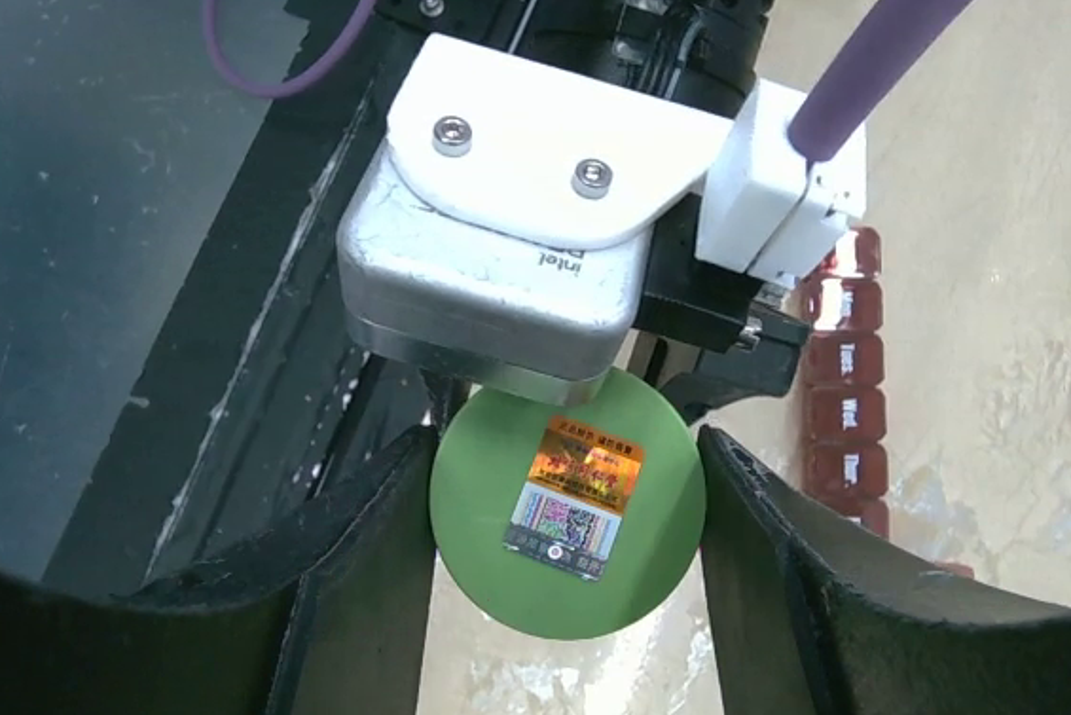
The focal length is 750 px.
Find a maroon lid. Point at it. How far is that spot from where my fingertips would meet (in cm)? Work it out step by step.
Where the fingertips would meet: pixel (570, 444), depth ≈ 14.9 cm
Maroon lid: pixel (838, 357), depth ≈ 38.6 cm
Forward = object depth − fingertip depth = 38.6 − 14.9 = 23.7 cm
Right of the fingertips ≈ 13.7 cm
Down from the fingertips ≈ -1.6 cm
Distance = √(forward² + right² + down²) = √(23.7² + 13.7² + (-1.6)²) = 27.4 cm
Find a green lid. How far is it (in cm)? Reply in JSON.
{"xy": [535, 575], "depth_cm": 13.3}
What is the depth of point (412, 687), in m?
0.12
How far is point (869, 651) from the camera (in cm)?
6.2
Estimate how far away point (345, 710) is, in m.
0.08
